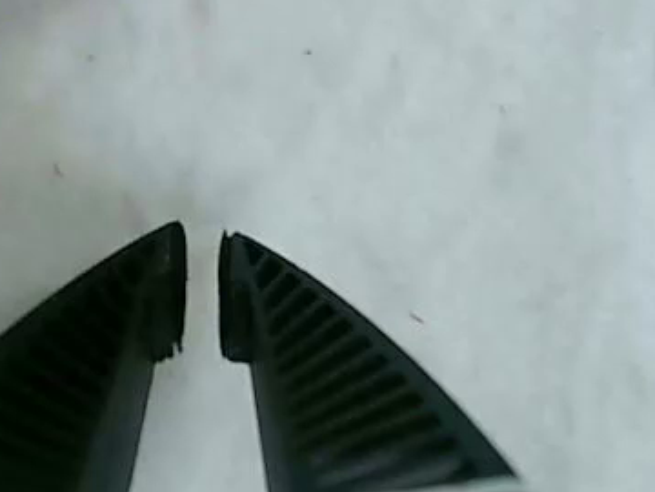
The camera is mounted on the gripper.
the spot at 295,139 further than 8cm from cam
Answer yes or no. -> yes
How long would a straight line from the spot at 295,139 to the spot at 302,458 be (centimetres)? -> Around 8.3cm, point to point.
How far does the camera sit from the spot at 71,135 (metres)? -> Depth: 0.154m.
